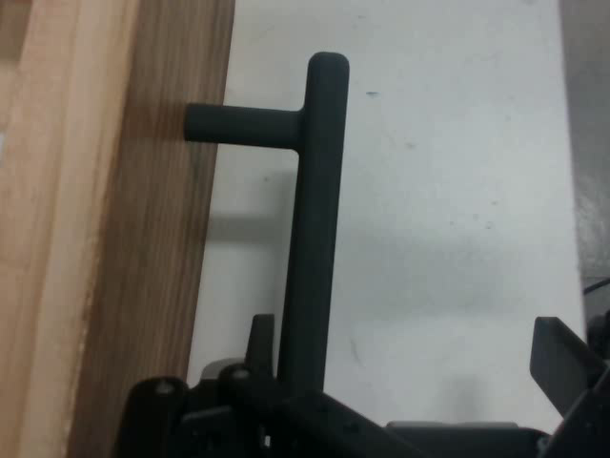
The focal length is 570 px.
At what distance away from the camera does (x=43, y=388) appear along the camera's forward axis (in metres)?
0.11

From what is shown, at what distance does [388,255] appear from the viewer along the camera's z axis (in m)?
0.26

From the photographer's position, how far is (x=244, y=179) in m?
0.28

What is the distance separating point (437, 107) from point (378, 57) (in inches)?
1.54

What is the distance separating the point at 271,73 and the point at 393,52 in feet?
0.20

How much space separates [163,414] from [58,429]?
0.065 feet

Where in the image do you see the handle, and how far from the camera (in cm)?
(314, 192), 17.7 cm

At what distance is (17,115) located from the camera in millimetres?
121

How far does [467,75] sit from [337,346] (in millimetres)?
145

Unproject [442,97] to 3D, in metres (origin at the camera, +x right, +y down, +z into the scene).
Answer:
(0.066, -0.063, 0.280)

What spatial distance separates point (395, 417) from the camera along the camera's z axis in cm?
24.6

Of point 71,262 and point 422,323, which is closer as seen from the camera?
point 71,262

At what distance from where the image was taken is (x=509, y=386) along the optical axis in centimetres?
24.6

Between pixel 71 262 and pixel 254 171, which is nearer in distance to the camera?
pixel 71 262

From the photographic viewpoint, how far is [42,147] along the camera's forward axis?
4.74 inches

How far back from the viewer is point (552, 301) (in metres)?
0.25

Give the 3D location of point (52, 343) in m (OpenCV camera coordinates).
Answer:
(-0.050, 0.023, 0.115)

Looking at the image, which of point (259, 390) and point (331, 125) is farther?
point (331, 125)
